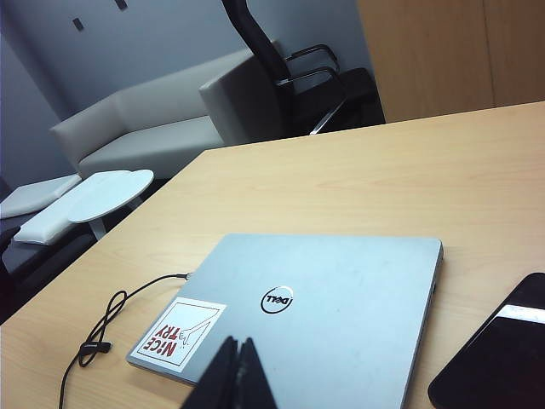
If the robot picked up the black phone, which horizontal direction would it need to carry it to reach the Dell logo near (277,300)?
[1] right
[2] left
[2]

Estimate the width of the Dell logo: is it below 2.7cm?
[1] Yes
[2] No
[2]

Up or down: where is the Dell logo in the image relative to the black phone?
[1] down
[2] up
[2]

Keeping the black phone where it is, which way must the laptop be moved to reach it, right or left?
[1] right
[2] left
[1]

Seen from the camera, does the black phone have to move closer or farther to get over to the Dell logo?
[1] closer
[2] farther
[2]

